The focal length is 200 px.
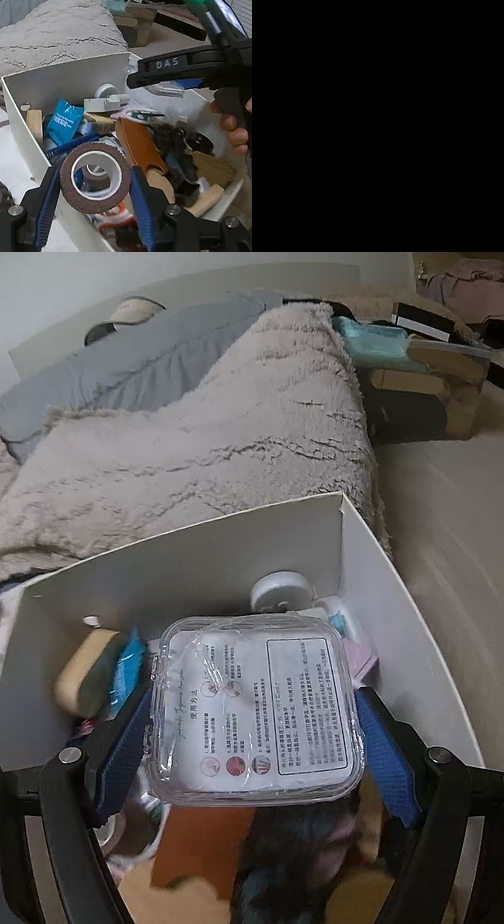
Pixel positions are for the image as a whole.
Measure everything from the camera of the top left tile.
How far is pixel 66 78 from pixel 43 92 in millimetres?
48

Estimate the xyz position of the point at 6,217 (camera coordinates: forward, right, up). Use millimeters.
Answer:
(66, -47, -38)

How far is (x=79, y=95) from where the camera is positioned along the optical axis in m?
0.374

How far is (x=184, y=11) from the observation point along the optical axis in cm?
107.4

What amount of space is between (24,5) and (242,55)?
2.619 ft

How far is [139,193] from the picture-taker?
9.5cm

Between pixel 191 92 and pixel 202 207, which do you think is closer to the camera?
pixel 202 207

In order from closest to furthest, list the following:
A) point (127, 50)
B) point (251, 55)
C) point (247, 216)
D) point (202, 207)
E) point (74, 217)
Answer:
point (251, 55), point (74, 217), point (202, 207), point (247, 216), point (127, 50)

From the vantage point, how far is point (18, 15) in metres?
0.607

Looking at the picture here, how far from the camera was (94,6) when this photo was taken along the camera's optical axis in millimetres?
470

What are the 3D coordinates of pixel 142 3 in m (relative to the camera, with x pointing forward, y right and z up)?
(0.650, 0.079, 0.450)

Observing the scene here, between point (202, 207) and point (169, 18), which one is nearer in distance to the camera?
point (202, 207)

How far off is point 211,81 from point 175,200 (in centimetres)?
14.2

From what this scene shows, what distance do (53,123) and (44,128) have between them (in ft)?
0.077

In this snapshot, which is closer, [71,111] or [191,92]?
[71,111]

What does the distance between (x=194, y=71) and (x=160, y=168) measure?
0.134 metres

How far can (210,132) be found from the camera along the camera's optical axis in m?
0.323

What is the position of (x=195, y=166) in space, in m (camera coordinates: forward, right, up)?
(0.268, 0.099, -0.056)

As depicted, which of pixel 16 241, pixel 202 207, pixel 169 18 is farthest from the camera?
pixel 169 18

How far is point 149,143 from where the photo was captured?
0.277 metres

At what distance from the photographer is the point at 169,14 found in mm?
1087

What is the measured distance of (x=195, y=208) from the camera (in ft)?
0.729

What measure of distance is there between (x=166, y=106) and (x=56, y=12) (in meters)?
0.394
